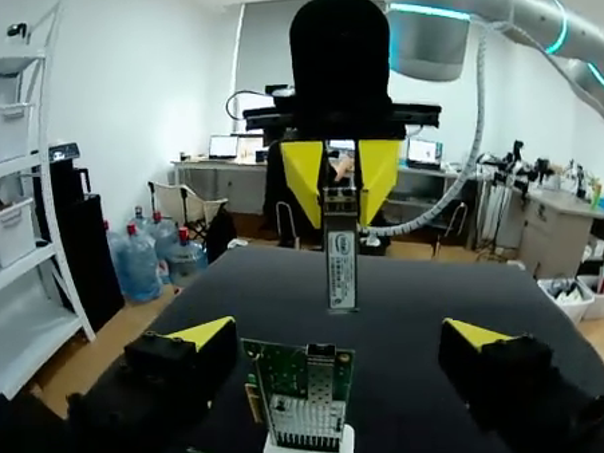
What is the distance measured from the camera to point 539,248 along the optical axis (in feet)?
4.580

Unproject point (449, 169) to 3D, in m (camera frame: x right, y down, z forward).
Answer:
(1.329, -0.520, 2.276)

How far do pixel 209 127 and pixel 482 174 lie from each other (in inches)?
115.12

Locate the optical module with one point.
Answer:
(340, 260)

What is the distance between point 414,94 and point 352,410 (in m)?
2.868

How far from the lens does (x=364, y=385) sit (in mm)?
277

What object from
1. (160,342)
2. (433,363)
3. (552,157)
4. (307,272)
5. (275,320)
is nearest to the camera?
(160,342)

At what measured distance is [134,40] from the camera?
5.260 feet

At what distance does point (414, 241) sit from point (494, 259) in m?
0.815

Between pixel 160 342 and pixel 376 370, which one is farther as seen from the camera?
pixel 376 370

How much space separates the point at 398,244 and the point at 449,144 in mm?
1162

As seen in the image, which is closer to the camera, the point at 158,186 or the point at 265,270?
the point at 265,270

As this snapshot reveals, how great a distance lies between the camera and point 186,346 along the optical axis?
0.077m

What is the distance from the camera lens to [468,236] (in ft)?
7.887

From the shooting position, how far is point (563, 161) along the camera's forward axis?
2060 millimetres

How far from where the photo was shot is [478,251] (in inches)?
90.29

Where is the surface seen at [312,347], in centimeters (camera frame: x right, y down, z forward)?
(0.4, 6.5, 14.2)

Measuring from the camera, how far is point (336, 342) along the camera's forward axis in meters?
0.350
